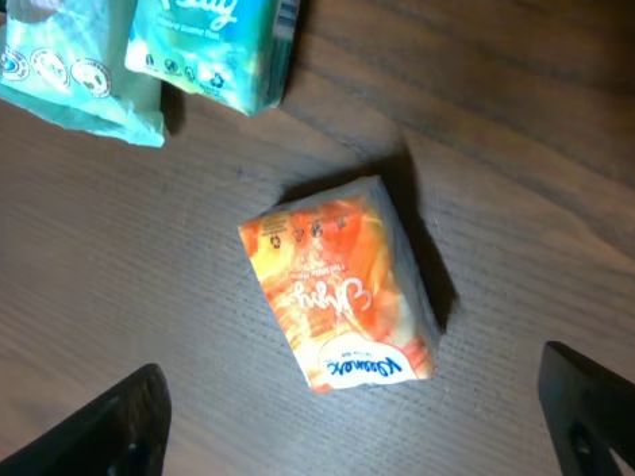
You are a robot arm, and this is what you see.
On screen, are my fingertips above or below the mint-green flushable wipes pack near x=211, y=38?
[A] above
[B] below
B
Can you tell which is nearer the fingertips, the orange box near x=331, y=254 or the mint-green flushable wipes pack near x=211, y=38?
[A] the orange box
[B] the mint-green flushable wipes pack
A
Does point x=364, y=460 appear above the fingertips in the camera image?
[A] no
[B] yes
A
